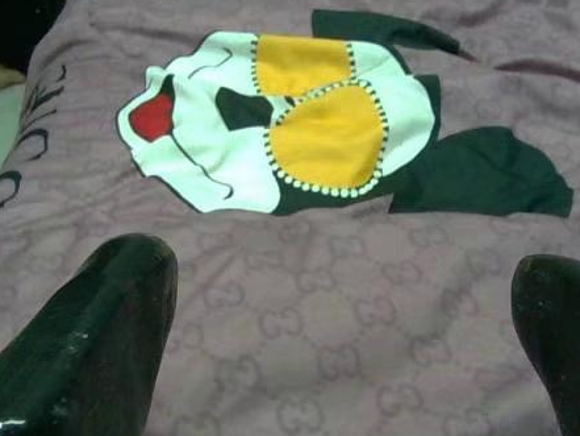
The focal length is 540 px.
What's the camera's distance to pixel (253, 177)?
29.6 cm
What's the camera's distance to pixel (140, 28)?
39.3 cm
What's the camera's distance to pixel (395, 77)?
33.9 cm
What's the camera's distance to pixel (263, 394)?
18.8 cm
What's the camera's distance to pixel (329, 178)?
29.6 cm
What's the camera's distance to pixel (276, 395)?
18.8 cm
